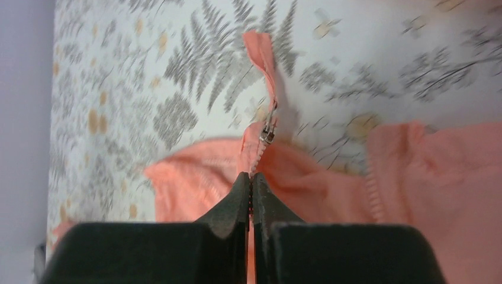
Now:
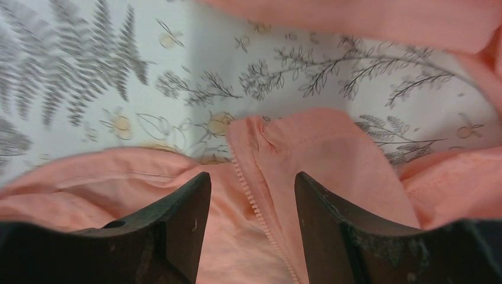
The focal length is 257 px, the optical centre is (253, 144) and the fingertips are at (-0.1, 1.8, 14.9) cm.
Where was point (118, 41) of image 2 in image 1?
[276, 34]
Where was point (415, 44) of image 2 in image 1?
out of view
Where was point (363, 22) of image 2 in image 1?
out of view
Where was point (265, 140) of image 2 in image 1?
[421, 156]
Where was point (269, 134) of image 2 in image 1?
[429, 150]
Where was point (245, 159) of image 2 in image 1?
[384, 176]
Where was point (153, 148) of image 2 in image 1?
[285, 143]
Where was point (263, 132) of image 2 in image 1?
[421, 146]
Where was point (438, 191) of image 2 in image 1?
out of view
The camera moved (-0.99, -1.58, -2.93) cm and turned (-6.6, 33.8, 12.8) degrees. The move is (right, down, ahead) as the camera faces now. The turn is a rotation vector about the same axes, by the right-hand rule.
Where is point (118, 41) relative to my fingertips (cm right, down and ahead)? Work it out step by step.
In image 1: (276, 34)
Lens distortion: small
Without the rotation = (276, 34) rotated by (6.6, -33.8, -12.8) degrees = (71, -10)
Parallax in y = -10 - 41 = -51 px
Pixels from centre = -10 - 144 = -154 px
Depth = (focal length × move down - pixels from centre × move ahead) / parallax = (257 × (-1.58) - (-154) × (-2.93)) / (-51) = (-406.06 - 451.22) / (-51) = -857.28 / (-51) = 16.8 cm
Right of the camera = (x - centre x) × depth / focal length = (118 - 253) × 16.8 / 257 = -8.8 cm
Down from the camera = (y - centre y) × depth / focal length = (41 - 144) × 16.8 / 257 = -6.7 cm
From the fingertips = (right, down, depth) - fingertips = (-8.8, -6.7, 16.8) - (-0.1, 1.8, 14.9) = (-8.7, -8.5, 1.9) cm
Between the fingers? no
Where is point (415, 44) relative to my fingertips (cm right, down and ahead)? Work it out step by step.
In image 1: out of view, so can't triangulate
Depth ≈ 13.0 cm
Right of the camera ≈ 8.3 cm
Down from the camera ≈ -5.2 cm
From the fingertips = (right, down, depth) - fingertips = (8.3, -5.2, 13.0) - (-0.1, 1.8, 14.9) = (8.4, -7.0, -1.9) cm
Between the fingers? no
